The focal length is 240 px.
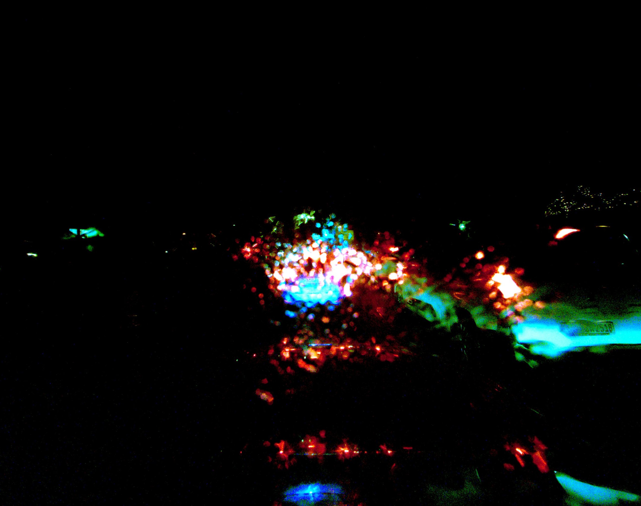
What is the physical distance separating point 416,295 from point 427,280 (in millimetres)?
654

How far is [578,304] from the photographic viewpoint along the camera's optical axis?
2.57 meters

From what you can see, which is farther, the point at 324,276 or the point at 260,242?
the point at 260,242

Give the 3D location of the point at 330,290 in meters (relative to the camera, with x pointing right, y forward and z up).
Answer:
(0.12, 5.69, -0.92)

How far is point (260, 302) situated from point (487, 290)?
632 cm

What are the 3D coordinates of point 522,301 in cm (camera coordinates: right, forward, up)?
(217, 264, -54)

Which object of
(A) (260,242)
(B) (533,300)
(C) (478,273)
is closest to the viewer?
(B) (533,300)

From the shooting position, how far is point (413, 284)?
5.10 m

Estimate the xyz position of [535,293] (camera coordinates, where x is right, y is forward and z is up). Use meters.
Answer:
(2.30, 2.62, -0.45)

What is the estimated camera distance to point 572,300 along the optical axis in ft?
8.44

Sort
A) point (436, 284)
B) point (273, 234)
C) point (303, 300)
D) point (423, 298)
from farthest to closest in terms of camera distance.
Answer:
point (273, 234) → point (303, 300) → point (423, 298) → point (436, 284)

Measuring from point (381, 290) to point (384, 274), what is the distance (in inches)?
27.2

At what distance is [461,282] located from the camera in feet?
10.9

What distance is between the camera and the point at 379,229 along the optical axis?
4767 centimetres

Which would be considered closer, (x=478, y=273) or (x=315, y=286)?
(x=478, y=273)

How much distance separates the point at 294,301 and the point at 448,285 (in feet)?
11.0

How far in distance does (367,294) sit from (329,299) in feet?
11.2

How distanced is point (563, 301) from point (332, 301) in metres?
3.96

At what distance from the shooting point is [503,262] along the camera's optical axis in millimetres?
2743

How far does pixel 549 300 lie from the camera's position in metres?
2.58

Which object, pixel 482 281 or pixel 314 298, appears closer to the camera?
pixel 482 281

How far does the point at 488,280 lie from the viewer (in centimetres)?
283

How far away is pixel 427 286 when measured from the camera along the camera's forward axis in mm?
4366
